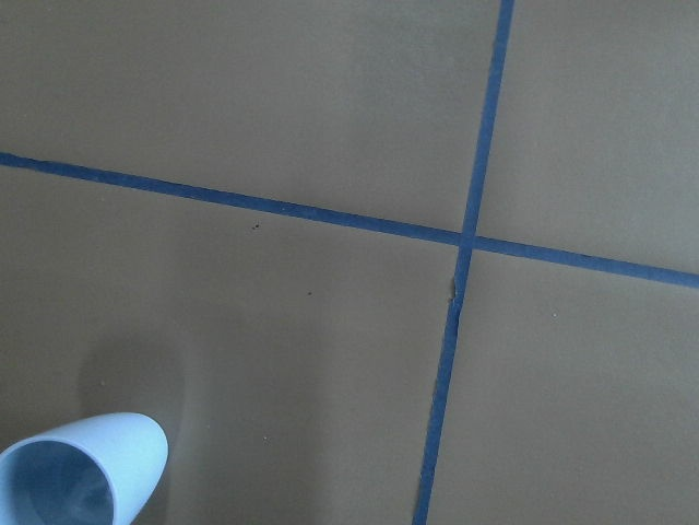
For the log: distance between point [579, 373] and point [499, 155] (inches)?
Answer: Around 6.8 in
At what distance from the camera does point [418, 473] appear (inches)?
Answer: Around 14.7 in
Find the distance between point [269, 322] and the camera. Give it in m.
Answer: Around 0.381 m
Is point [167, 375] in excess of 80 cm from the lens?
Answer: No
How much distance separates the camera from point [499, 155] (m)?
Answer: Around 0.382 m
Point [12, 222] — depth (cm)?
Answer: Around 38.9 cm
